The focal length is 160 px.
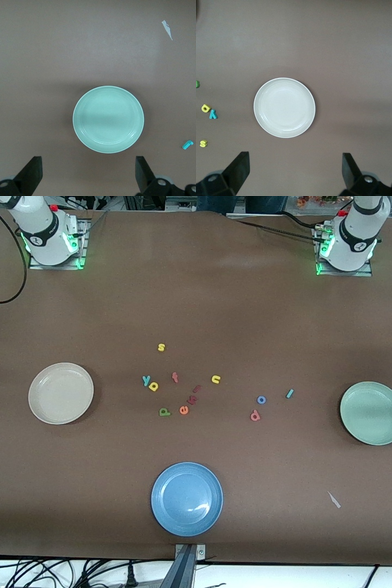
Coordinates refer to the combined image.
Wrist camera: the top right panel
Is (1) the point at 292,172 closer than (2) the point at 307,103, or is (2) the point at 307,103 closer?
(2) the point at 307,103

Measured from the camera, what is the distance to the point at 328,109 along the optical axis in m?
0.513

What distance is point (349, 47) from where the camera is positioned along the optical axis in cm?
46.6

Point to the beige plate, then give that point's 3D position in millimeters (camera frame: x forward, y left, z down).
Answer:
(284, 107), at (529, 31, 32)

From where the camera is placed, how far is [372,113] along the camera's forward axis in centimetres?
49.4

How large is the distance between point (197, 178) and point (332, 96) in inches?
23.82

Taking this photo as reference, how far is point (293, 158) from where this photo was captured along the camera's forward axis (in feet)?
1.858

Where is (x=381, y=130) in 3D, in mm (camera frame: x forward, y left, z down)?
(501, -290, 108)

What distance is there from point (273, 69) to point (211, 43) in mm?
215

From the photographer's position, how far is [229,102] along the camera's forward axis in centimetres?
55.9

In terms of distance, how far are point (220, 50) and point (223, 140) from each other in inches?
12.35

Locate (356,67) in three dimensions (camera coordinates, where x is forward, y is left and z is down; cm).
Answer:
(47.4, -19.4, -9.6)

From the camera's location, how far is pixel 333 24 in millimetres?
460

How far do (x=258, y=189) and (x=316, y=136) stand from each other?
317mm

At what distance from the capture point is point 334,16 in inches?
17.92

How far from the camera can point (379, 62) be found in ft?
1.512

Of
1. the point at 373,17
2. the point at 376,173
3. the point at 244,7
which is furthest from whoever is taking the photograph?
the point at 376,173

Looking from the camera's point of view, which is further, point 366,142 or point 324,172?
point 324,172
